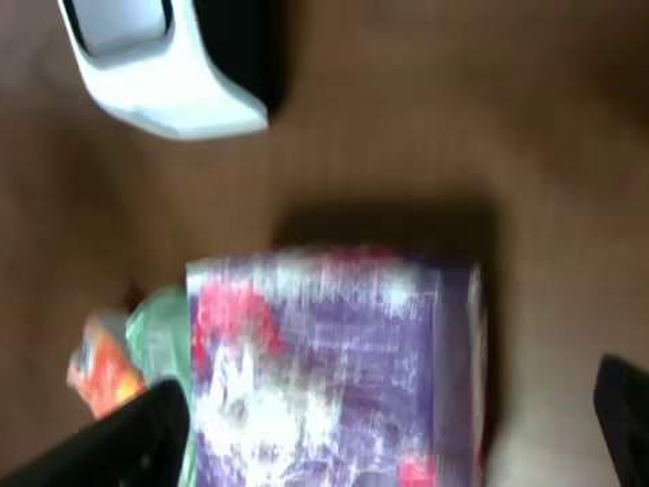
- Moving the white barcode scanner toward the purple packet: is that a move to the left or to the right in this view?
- right
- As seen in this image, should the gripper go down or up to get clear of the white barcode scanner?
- down
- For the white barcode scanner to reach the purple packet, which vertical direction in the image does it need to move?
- down
